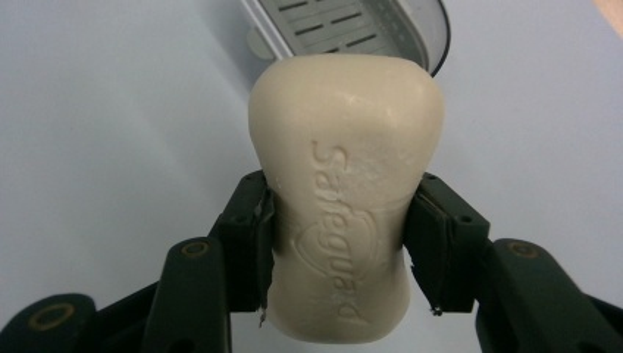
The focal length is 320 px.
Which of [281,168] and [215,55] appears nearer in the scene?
[281,168]

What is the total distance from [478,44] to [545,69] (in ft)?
0.193

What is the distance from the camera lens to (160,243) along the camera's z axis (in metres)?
0.183

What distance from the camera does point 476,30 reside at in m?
0.240

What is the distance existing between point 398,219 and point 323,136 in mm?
32

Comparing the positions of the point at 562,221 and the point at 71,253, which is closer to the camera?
the point at 71,253

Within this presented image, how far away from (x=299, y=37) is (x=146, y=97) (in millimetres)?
103

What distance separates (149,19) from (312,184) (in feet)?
0.617

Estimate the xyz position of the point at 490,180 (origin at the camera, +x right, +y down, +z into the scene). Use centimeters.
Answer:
(12.6, 0.3, 22.3)

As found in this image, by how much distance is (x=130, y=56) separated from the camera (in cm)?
19.6

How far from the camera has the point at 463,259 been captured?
7.2 cm

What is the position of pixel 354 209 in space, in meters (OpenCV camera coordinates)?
(0.011, 0.009, 0.082)

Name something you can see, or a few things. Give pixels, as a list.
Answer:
- soap dish [353,25]

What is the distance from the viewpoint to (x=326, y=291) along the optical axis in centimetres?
9.0

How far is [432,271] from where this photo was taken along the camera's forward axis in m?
0.078

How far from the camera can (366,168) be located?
0.079 metres

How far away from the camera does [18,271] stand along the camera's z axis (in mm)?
170

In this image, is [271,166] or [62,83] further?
[62,83]
